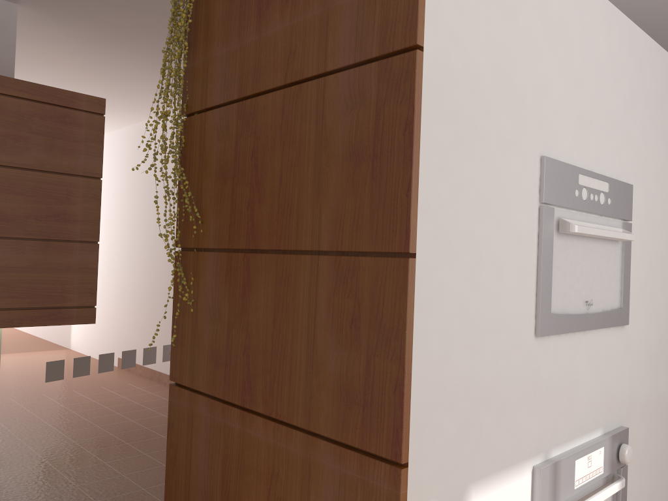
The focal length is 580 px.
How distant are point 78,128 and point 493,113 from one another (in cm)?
240

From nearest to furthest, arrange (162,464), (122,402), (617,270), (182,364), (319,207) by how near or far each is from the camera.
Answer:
(319,207)
(182,364)
(617,270)
(162,464)
(122,402)

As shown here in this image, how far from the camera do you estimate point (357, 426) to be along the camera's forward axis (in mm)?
1179

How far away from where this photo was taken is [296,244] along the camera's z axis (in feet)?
4.40

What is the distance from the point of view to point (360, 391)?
3.86 feet

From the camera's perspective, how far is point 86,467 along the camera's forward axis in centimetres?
316

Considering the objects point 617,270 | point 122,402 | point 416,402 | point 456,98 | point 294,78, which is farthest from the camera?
point 122,402

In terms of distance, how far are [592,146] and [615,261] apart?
37 cm

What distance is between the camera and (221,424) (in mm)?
1532

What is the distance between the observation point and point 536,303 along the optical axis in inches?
57.2

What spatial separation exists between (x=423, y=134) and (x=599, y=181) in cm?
82

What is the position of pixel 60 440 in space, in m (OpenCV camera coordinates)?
(-1.70, 1.18, 3.60)

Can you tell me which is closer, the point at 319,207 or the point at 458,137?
the point at 458,137

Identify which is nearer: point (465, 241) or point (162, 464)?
point (465, 241)

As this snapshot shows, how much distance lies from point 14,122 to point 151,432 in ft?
6.98

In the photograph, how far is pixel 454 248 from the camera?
1.20 m

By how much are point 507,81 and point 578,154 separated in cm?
41

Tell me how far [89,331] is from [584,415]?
19.7 feet

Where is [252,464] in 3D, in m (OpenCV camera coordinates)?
(-0.20, 0.53, 1.43)

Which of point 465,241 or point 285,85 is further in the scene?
point 285,85

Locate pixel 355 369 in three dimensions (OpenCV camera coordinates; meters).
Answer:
(0.04, 0.24, 1.19)

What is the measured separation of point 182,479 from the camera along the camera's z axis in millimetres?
1661

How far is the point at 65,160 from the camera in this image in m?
2.95
